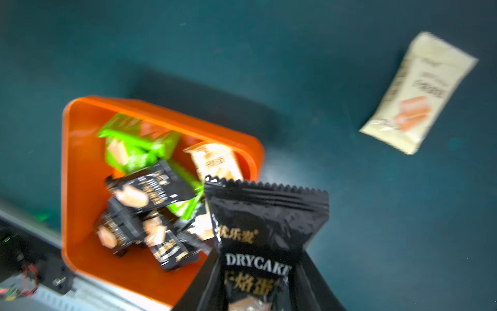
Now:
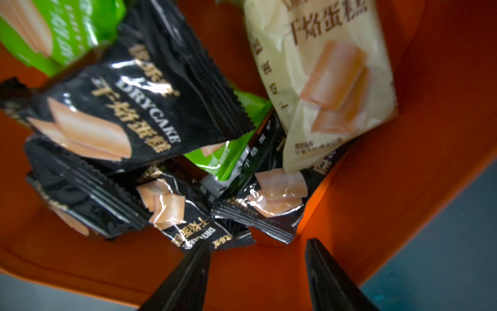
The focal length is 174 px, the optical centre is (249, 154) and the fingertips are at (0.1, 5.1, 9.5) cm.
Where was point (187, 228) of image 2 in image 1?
[165, 246]
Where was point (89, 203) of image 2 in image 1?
[123, 226]
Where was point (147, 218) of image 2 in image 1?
[144, 237]
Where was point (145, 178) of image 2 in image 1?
[148, 217]
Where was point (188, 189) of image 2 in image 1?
[168, 224]
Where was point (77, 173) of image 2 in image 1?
[123, 212]
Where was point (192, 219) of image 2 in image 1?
[167, 241]
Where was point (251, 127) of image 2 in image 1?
[196, 194]
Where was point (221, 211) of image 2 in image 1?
[183, 237]
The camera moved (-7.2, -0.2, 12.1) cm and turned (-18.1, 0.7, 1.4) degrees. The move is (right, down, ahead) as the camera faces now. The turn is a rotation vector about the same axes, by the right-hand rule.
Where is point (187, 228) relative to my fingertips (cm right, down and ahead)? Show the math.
Match in image 1: (165, 246)
Lens distortion: small, but non-square pixels can throw off triangulation
Depth ≈ 11.1 cm
Right of the camera ≈ -3.9 cm
Down from the camera ≈ 4.4 cm
From the fingertips = (right, down, depth) − fingertips = (-3.9, 4.4, 11.1) − (0.1, 5.1, 9.5) = (-4.0, -0.7, 1.6) cm
Between the fingers? no
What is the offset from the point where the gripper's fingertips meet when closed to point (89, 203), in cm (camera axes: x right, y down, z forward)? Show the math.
Match in image 1: (123, 226)
Lens distortion: small, but non-square pixels can throw off triangulation
Depth ≈ 8.7 cm
Right of the camera ≈ -8.1 cm
Down from the camera ≈ 2.3 cm
From the fingertips = (right, down, depth) − fingertips = (-8.1, 2.3, 8.7) − (0.1, 5.1, 9.5) = (-8.2, -2.8, -0.8) cm
Between the fingers? no
